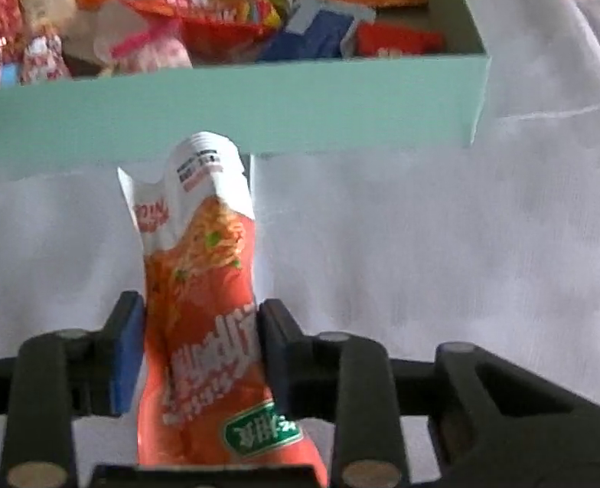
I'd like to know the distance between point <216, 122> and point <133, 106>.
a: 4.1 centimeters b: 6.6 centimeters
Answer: a
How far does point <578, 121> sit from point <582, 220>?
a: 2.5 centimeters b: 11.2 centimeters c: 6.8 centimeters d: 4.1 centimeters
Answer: c
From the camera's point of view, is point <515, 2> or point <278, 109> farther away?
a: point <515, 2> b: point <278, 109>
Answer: a
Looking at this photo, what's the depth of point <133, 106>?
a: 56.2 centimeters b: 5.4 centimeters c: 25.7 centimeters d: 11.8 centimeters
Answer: c
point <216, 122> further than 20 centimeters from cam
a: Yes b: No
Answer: a
